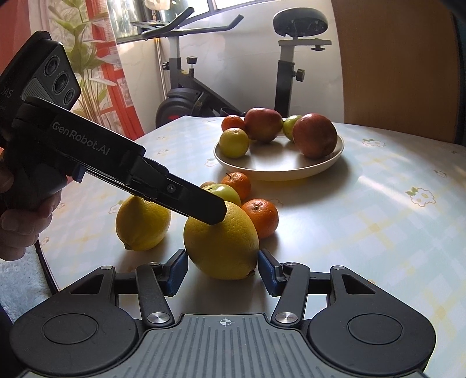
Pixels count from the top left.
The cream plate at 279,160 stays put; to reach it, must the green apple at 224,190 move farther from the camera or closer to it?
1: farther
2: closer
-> 1: farther
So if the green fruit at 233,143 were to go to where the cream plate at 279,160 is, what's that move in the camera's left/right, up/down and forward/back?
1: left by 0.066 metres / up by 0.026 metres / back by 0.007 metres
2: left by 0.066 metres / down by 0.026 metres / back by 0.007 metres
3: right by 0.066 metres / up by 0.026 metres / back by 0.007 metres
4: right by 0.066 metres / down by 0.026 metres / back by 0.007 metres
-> 4: right by 0.066 metres / down by 0.026 metres / back by 0.007 metres
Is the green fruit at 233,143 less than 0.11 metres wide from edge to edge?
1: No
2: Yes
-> 2: Yes
